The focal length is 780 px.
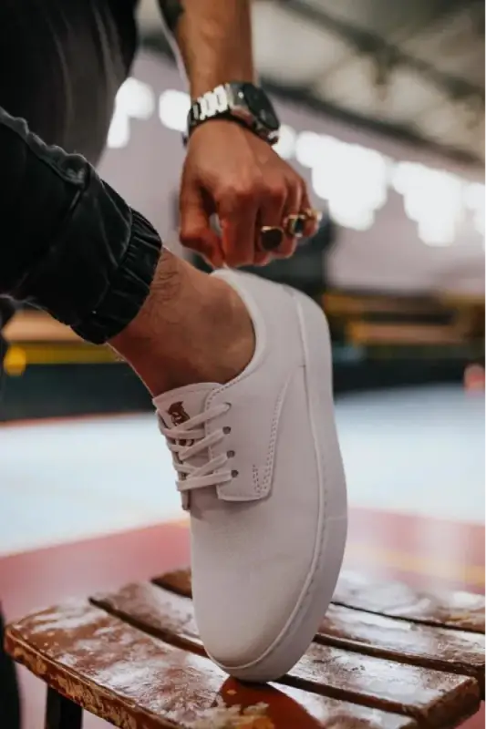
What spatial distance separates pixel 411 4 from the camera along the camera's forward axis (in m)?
6.12

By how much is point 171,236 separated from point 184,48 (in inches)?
211

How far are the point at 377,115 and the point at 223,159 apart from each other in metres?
8.23

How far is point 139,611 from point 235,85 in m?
0.55

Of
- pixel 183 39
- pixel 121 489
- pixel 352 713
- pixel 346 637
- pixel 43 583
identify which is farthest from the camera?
pixel 121 489

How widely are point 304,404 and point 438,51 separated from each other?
7086mm

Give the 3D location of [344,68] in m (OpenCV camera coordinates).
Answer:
(0.95, -2.78, 7.32)

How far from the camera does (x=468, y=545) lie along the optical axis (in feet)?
5.29

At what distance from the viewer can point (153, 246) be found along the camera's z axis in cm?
52

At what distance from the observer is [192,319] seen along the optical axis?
1.90 ft

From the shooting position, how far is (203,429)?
0.61 m

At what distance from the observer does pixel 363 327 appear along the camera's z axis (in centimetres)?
756

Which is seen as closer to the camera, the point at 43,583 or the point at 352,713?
the point at 352,713

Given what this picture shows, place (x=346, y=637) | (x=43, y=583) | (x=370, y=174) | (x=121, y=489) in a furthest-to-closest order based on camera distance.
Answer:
(x=370, y=174)
(x=121, y=489)
(x=43, y=583)
(x=346, y=637)

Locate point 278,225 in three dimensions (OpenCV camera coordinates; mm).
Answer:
(35, -137, 769)

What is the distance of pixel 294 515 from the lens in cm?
61

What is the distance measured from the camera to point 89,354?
5.44 meters

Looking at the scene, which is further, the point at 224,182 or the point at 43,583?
the point at 43,583

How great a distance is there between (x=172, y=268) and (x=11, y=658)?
0.49m

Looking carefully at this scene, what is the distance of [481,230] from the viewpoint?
988 cm

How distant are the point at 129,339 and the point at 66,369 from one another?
195 inches

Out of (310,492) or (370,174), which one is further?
(370,174)

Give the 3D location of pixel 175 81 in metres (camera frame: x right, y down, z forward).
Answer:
(-0.58, -2.45, 6.73)
